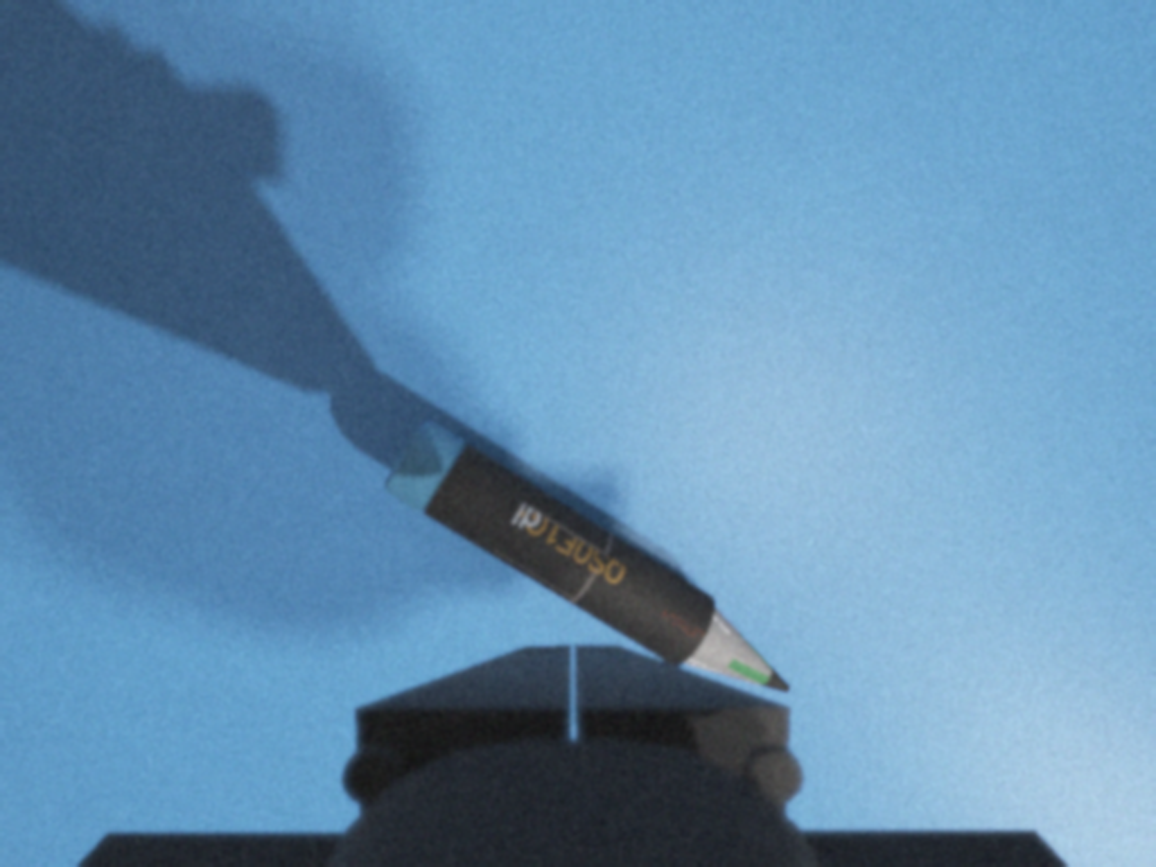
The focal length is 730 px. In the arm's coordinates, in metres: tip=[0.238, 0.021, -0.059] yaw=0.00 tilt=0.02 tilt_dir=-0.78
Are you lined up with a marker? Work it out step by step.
Marker: pixel (572, 556)
Going straight down, the gripper lands at: (570, 590)
Gap right in the picture: about 0.000 m
Gap up in the picture: about 0.008 m
Picture right, in the arm's axes = (cos(yaw), sin(yaw)) = (cos(0.00), sin(0.00)) = (1.000, 0.000)
Picture up, in the arm's axes = (-sin(yaw), cos(yaw)) = (0.000, 1.000)
Move = gap right * picture right + gap up * picture up = 0.000 * (1.000, 0.000) + 0.008 * (0.000, 1.000) = (0.000, 0.008) m
Target = tip + move = (0.238, 0.021) + (0.000, 0.008) = (0.238, 0.029) m
Distance to move = sqrt(0.000^2 + 0.008^2) = 0.008 m
Lined up (within 0.02 m)? 0.008 < 0.02, so yes
